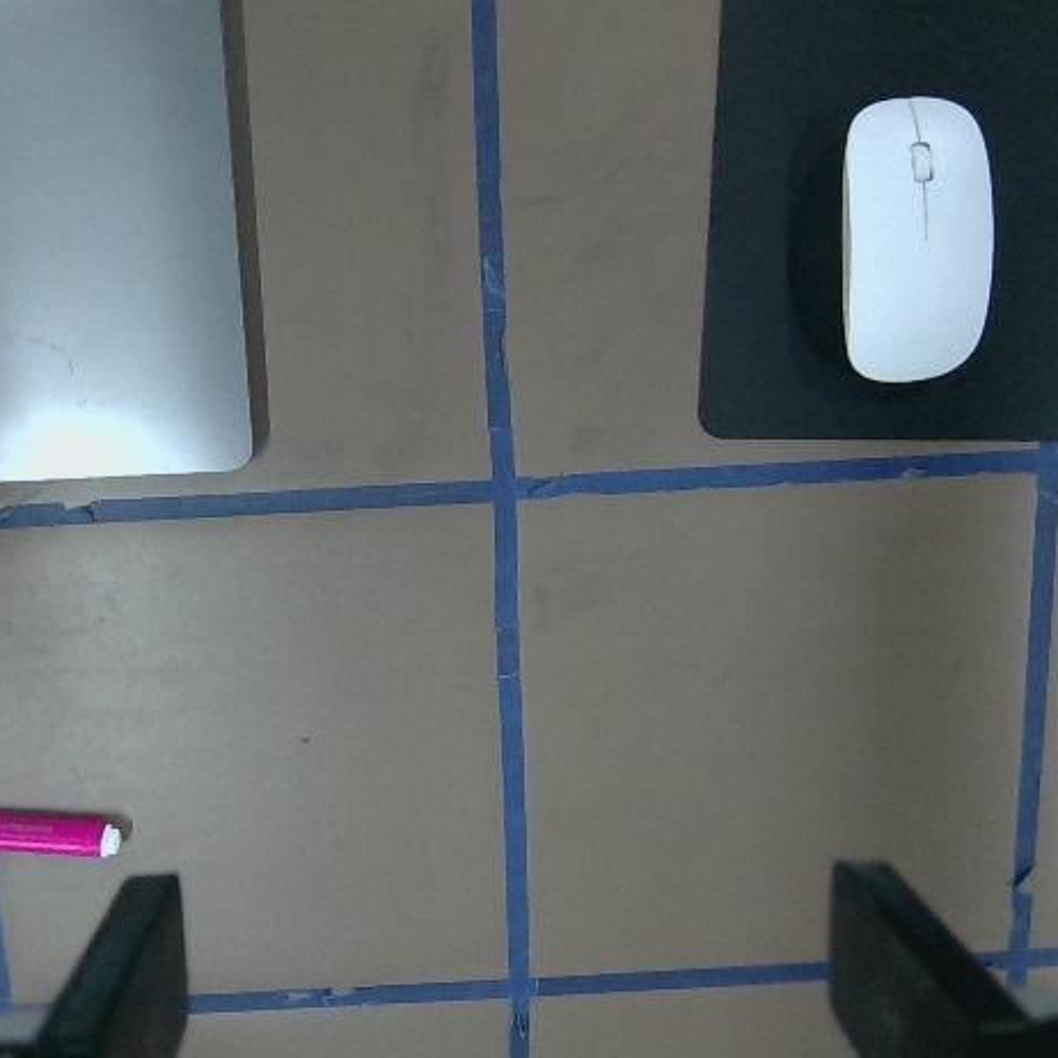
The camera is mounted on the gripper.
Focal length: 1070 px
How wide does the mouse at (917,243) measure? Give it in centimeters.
6 cm

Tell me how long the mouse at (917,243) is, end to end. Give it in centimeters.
11 cm

